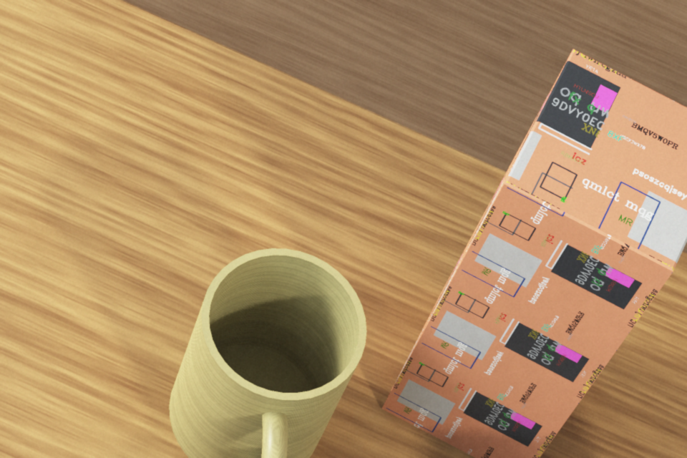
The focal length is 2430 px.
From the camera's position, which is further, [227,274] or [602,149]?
[227,274]

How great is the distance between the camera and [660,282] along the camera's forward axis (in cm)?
86.8

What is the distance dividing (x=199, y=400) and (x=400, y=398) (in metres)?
0.10

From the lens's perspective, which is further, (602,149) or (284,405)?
(284,405)

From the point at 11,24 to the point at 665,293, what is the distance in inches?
12.48

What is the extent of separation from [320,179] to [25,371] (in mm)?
163

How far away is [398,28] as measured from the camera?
1.99 m

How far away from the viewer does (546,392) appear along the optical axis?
0.96 metres

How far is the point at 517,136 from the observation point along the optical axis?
196.3cm

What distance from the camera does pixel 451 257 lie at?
1077 mm

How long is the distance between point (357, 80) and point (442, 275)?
2.939 feet

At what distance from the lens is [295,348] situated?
40.22 inches

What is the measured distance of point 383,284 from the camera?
1064 millimetres

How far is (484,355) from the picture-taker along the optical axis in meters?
0.96

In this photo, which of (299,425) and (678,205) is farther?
(299,425)

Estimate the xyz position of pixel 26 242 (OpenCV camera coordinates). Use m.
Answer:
(-0.136, 0.006, 1.038)

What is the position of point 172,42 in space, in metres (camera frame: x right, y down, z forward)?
(-0.078, -0.084, 1.100)

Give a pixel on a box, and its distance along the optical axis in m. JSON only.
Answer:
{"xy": [553, 268], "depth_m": 0.891}
